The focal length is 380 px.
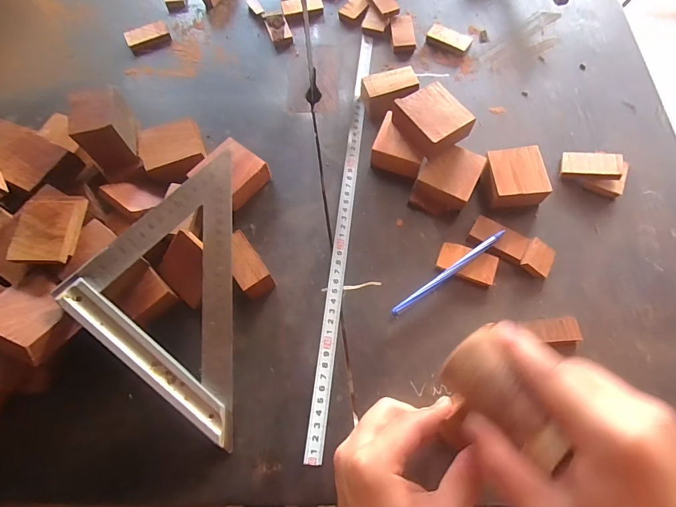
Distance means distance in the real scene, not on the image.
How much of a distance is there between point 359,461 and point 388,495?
0.025 meters

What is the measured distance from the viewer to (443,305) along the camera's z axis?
14.13 inches

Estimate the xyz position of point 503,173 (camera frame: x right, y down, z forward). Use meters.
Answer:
(0.168, -0.081, 0.382)

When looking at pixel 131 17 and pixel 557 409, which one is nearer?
pixel 557 409

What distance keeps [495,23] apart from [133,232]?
1.712 feet

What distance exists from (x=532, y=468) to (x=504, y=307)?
177 millimetres

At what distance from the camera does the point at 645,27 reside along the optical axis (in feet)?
5.914

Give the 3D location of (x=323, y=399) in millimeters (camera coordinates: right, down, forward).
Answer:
(-13, 129, 330)

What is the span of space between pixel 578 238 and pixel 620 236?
4.3cm

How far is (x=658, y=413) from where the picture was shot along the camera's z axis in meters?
0.187

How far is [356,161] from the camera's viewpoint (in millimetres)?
423

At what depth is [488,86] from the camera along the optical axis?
0.464 metres

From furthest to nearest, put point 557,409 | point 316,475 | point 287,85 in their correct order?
point 287,85 > point 316,475 > point 557,409

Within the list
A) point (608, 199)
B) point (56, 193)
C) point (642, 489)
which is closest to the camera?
point (642, 489)

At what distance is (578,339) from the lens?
336 millimetres

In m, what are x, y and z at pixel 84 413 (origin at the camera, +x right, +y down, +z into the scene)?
(-0.219, 0.139, 0.325)

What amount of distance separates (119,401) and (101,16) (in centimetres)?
49.3

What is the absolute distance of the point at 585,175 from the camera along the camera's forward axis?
0.402 meters

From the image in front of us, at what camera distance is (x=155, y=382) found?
0.302m

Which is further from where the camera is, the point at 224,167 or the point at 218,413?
the point at 224,167

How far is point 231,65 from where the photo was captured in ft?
1.584

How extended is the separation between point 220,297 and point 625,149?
463 millimetres

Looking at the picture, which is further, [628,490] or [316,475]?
[316,475]
